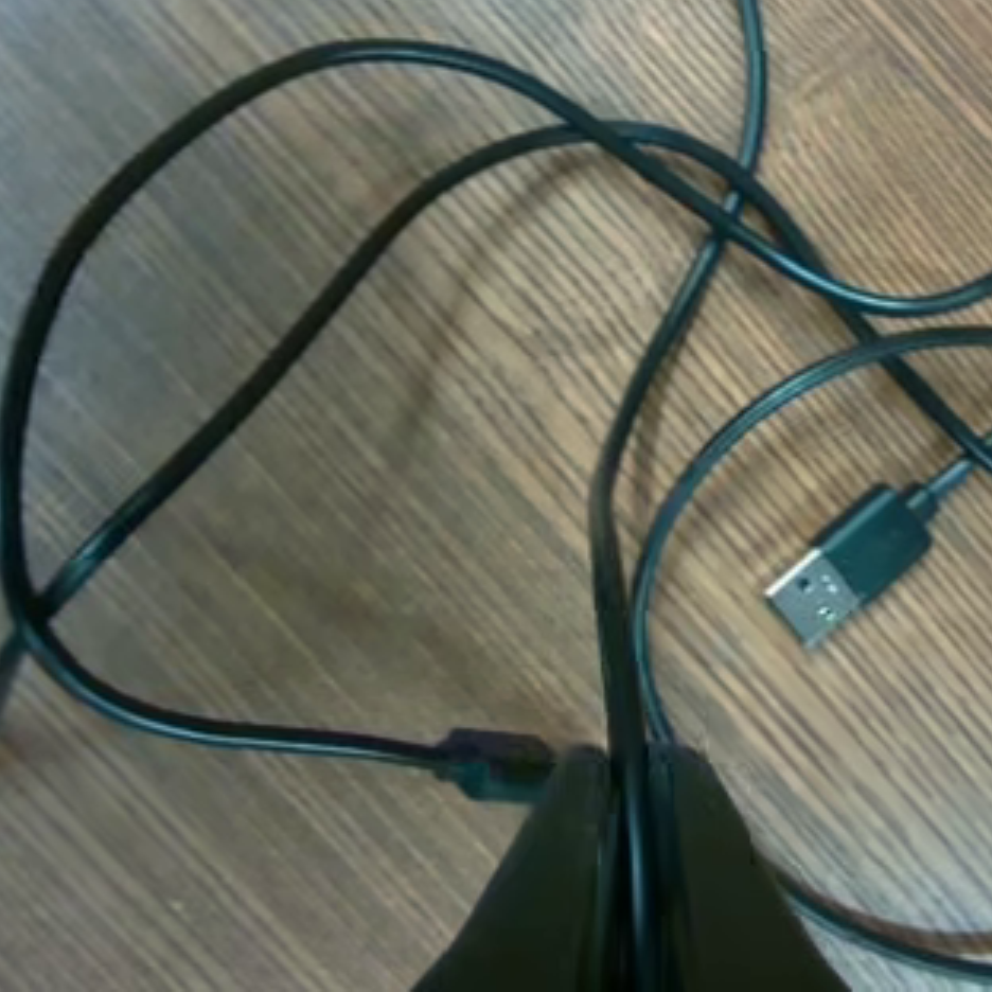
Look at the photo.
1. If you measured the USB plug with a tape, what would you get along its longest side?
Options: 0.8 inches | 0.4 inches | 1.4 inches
1.4 inches
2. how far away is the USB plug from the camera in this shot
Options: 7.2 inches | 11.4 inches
7.2 inches
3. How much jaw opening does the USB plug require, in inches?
0.6 inches
